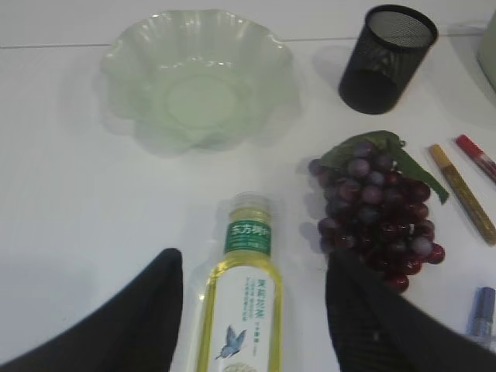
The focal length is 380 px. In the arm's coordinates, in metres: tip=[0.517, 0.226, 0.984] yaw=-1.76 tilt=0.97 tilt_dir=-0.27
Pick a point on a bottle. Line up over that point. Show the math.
Bottle: pixel (240, 340)
Spot straight below the gripper: (223, 357)
Error right in the picture ≈ 0.011 m
Error up in the picture ≈ 0.011 m
Picture right, in the arm's axes = (cos(yaw), sin(yaw)) = (cos(-1.76), sin(-1.76)) = (-0.188, -0.982)
Picture up, in the arm's axes = (-sin(yaw), cos(yaw)) = (0.982, -0.188)
Move = error right × picture right + error up × picture up = 0.011 × (-0.188, -0.982) + 0.011 × (0.982, -0.188) = (0.009, -0.013) m
Goal = tip + move = (0.517, 0.226) + (0.009, -0.013) = (0.526, 0.213) m
Distance to move = √(0.009² + (-0.013)²) = 0.016 m
Lined up already (within 0.02 m)? 0.016 < 0.02, so yes
